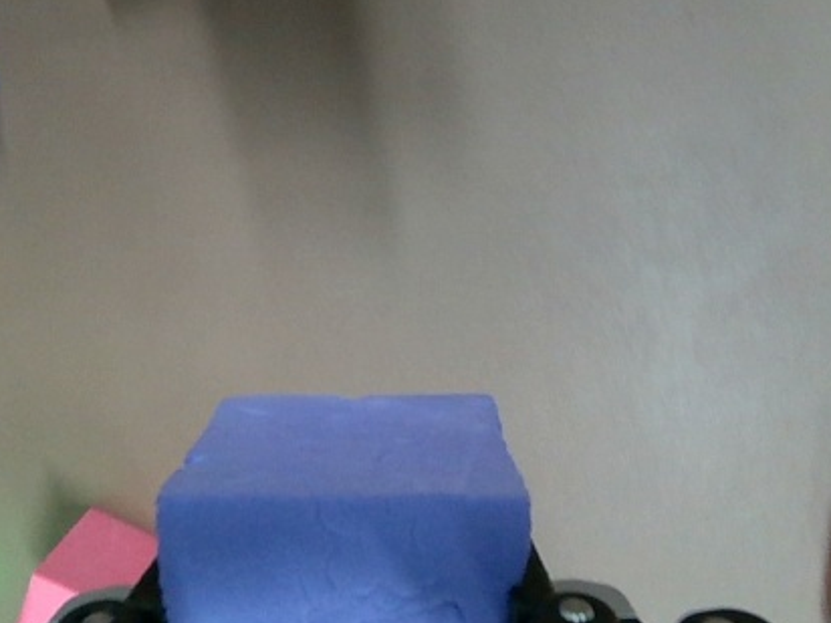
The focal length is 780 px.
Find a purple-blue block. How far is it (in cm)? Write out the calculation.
Pixel: (345, 539)
Opposite edges: (160, 562), (525, 562)
Apparent size = 525 - 160 = 365 px
Actual size ≈ 5.7 cm
Distance = focal length * actual size / apparent size = 780 * 5.7 / 365 = 12.2 cm
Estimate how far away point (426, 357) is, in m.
0.398
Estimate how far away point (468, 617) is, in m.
0.120
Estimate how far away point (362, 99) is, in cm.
36.9
